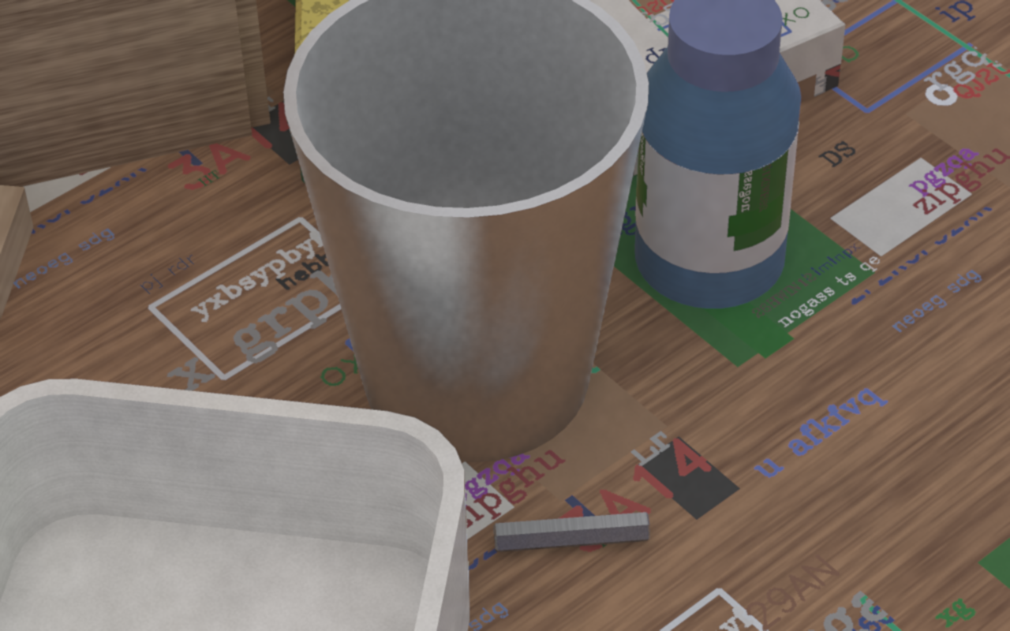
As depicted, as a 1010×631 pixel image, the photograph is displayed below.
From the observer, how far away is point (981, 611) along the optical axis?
631mm

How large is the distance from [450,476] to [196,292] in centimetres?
14.4

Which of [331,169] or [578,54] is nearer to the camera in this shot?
[331,169]

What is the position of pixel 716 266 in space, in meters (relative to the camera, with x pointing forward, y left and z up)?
(0.690, -0.059, 0.014)

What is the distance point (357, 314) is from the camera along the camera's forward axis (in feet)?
2.08

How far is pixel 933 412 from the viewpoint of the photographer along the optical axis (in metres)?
0.68

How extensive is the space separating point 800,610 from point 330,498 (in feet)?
0.41

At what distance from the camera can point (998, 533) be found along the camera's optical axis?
25.51 inches

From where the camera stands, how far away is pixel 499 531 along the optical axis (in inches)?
25.27

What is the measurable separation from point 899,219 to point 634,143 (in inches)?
6.08

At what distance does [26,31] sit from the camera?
0.70m

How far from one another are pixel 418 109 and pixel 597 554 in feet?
0.42

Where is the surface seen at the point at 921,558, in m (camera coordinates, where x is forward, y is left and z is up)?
(0.643, -0.109, -0.063)

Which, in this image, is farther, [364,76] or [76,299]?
[76,299]

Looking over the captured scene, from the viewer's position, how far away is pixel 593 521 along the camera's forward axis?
25.33 inches

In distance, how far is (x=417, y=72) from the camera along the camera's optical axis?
2.140 feet

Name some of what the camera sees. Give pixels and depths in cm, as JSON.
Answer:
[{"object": "bottle", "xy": [717, 155], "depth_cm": 65.9}]
